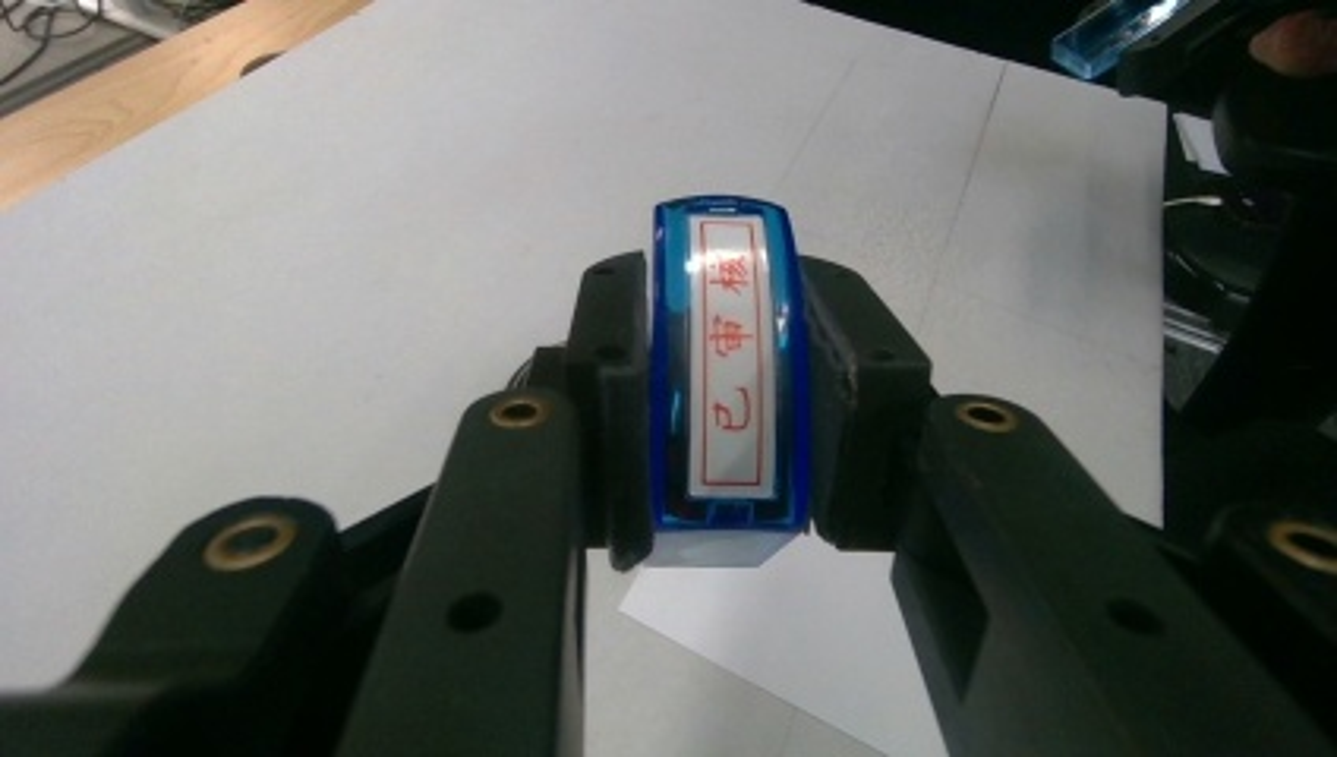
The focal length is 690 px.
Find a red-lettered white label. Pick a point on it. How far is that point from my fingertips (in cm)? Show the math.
Where the fingertips would meet: at (698, 349), depth ≈ 10.8 cm
Red-lettered white label: at (729, 462), depth ≈ 9.9 cm
Ahead = object depth - fingertip depth = 9.9 - 10.8 = -0.9 cm
Right of the fingertips ≈ 0.4 cm
Down from the fingertips ≈ 1.7 cm
Total distance = sqrt(ahead^2 + right^2 + down^2) = sqrt((-0.9)^2 + 0.4^2 + 1.7^2) = 2.0 cm
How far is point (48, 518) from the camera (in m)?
0.23
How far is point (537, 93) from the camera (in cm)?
39.9
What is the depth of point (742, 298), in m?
0.10
